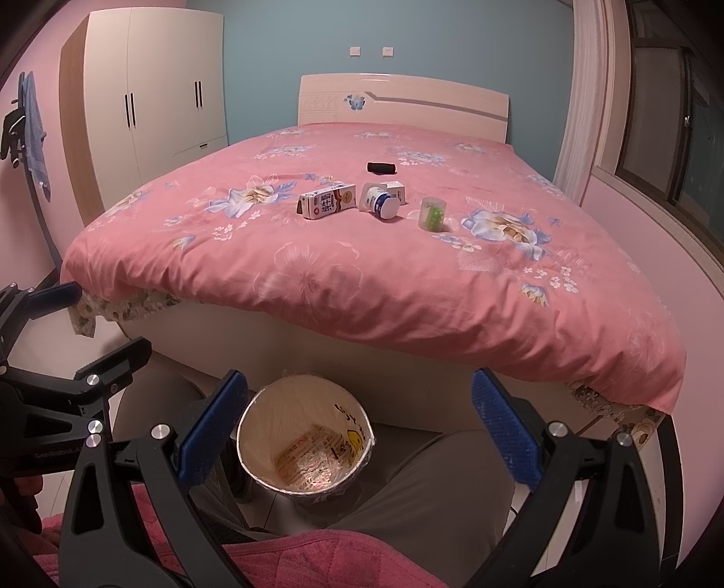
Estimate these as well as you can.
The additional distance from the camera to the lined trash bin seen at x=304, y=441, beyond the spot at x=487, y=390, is 58 cm.
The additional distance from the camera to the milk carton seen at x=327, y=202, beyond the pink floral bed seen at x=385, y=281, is 16 cm.
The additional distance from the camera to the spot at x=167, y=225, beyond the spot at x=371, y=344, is 10 cm.
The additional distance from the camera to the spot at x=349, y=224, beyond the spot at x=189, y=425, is 41 cm.
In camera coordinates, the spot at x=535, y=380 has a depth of 36 cm.
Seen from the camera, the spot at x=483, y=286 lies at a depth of 35 cm.
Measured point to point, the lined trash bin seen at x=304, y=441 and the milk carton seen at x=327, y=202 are 61 cm apart.
